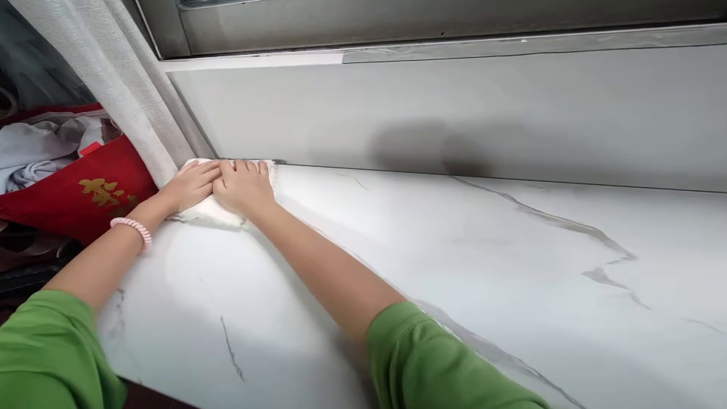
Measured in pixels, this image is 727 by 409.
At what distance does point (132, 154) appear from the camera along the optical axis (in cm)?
23.7

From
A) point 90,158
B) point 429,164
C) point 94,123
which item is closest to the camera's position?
point 90,158

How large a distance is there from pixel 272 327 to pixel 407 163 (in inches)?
14.89

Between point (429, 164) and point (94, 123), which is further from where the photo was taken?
point (429, 164)

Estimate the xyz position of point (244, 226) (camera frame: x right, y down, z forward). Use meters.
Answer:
(-0.143, 0.043, 0.300)

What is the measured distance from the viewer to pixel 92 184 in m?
0.200

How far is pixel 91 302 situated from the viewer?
5.95 inches

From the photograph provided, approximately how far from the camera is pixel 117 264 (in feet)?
0.575

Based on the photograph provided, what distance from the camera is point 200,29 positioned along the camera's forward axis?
11.60 inches

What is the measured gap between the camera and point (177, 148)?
0.328 metres

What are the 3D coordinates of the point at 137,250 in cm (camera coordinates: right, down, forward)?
(-24.2, 7.9, 20.7)

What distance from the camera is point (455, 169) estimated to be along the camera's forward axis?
502 millimetres

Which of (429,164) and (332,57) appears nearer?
(332,57)

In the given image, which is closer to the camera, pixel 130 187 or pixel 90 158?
pixel 90 158

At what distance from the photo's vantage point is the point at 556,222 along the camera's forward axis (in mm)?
456

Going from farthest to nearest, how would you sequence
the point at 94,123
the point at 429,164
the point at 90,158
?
the point at 429,164 > the point at 94,123 > the point at 90,158

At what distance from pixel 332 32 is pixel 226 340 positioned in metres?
0.533

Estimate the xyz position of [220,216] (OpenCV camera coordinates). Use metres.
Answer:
(-0.172, 0.025, 0.284)

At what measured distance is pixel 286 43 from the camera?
0.352 m

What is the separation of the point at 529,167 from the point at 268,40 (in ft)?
1.485

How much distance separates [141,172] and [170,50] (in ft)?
0.998

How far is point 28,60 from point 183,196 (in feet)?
1.177

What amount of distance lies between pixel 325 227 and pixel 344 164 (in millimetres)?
189
